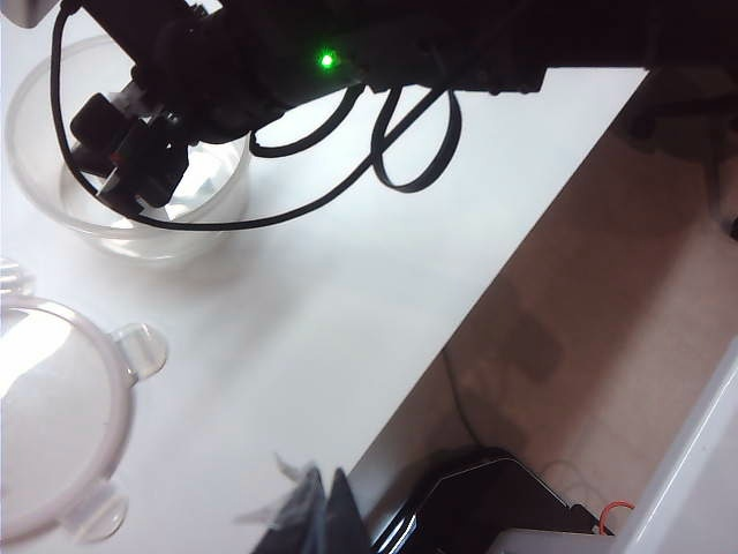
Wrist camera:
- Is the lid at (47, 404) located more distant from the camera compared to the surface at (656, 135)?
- No.
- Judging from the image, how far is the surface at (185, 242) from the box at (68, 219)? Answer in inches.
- 3 inches.
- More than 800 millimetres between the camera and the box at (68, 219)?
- No.
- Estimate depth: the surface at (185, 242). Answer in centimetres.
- 40 centimetres.
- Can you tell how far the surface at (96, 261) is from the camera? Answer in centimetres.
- 39 centimetres.
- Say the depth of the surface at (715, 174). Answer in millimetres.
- 1492 millimetres.
